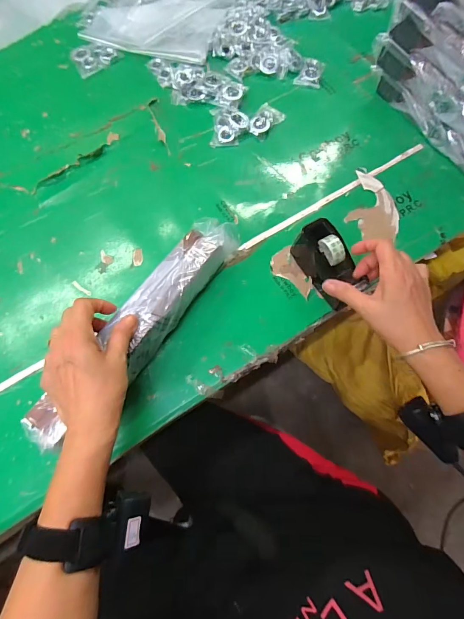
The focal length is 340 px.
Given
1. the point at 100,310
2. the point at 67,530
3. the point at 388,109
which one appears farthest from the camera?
the point at 388,109

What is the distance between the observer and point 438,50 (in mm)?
475

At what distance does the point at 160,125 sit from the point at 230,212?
20.0 centimetres

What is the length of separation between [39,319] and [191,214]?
26.4 cm

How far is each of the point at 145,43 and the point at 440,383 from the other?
73.2 centimetres

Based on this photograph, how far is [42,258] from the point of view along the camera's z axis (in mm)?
502

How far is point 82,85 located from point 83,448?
62.4 centimetres

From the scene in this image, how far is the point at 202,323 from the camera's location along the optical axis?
1.535ft

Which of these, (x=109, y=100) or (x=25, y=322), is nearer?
(x=25, y=322)

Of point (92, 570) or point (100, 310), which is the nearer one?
point (92, 570)

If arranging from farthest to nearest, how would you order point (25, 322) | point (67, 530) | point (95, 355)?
point (25, 322), point (95, 355), point (67, 530)

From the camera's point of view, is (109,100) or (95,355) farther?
(109,100)

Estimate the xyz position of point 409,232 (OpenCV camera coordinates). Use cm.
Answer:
(26.9, -11.7, 51.4)

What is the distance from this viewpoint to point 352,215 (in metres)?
0.521

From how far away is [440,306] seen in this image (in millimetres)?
658

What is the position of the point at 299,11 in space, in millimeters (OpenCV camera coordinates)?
(130, -572, 652)

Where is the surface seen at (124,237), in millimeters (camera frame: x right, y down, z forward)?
(-161, -108, 511)

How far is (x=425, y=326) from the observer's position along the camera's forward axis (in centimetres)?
35.9

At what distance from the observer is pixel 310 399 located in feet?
3.351

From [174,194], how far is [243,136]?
0.514ft

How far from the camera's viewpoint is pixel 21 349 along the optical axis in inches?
17.99

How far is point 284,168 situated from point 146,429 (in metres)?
0.448

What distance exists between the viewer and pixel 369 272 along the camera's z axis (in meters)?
0.433
